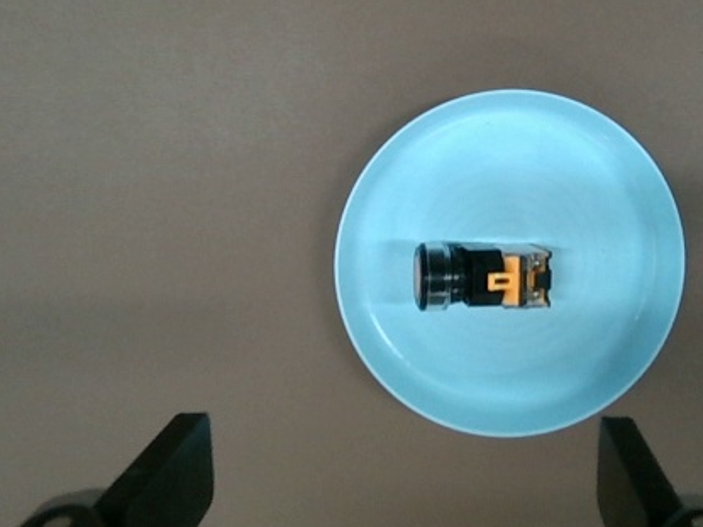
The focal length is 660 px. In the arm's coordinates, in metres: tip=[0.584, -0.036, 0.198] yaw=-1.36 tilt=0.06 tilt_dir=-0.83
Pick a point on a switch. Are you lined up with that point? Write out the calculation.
Switch: pixel (483, 278)
Spot straight below the gripper: (410, 296)
Offset right in the picture: about 0.037 m
Offset up in the picture: about 0.015 m
Picture right, in the arm's axes = (cos(yaw), sin(yaw)) = (cos(-1.36), sin(-1.36)) = (0.209, -0.978)
Picture up, in the arm's axes = (-sin(yaw), cos(yaw)) = (0.978, 0.209)
Move = offset right * picture right + offset up * picture up = 0.037 * (0.209, -0.978) + 0.015 * (0.978, 0.209) = (0.022, -0.033) m
Goal = tip + move = (0.584, -0.036) + (0.022, -0.033) = (0.606, -0.069) m
Length of the move = sqrt(0.022^2 + (-0.033)^2) = 0.040 m
Lined up (within 0.02 m)? 0.040 >= 0.02, so no
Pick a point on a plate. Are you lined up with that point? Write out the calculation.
Plate: pixel (407, 180)
Spot straight below the gripper: (410, 296)
Offset right in the picture: about 0.000 m
Offset up in the picture: about 0.063 m
Picture right, in the arm's axes = (cos(yaw), sin(yaw)) = (cos(-1.36), sin(-1.36)) = (0.209, -0.978)
Picture up, in the arm's axes = (-sin(yaw), cos(yaw)) = (0.978, 0.209)
Move = offset right * picture right + offset up * picture up = 0.000 * (0.209, -0.978) + 0.063 * (0.978, 0.209) = (0.062, 0.013) m
Goal = tip + move = (0.584, -0.036) + (0.062, 0.013) = (0.646, -0.023) m
Length of the move = sqrt(0.062^2 + 0.013^2) = 0.063 m
Lined up (within 0.02 m)? 0.063 >= 0.02, so no
